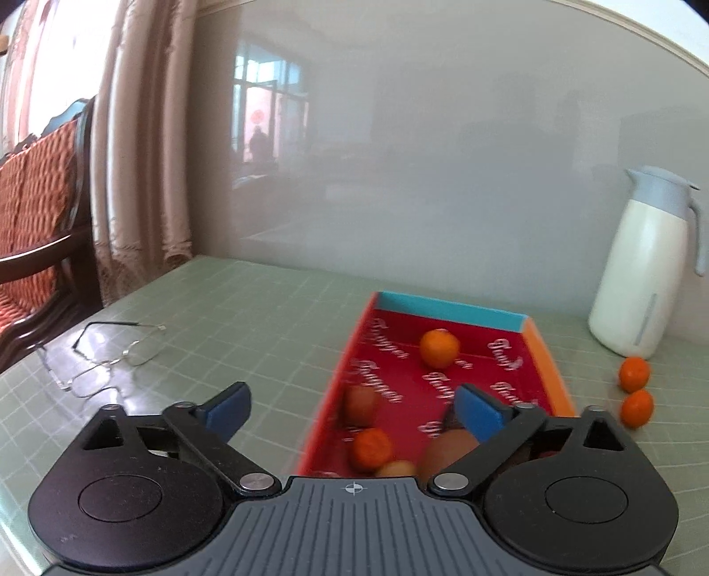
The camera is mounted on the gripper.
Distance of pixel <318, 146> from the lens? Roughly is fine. 49 centimetres
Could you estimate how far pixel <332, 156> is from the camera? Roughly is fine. 49 centimetres
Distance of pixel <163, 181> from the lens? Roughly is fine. 51 centimetres
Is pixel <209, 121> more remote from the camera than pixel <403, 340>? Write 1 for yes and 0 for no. 1
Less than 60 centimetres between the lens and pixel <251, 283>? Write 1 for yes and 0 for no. 1
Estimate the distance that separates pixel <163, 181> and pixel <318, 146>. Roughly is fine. 30 centimetres
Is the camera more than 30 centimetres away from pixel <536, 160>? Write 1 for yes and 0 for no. 1
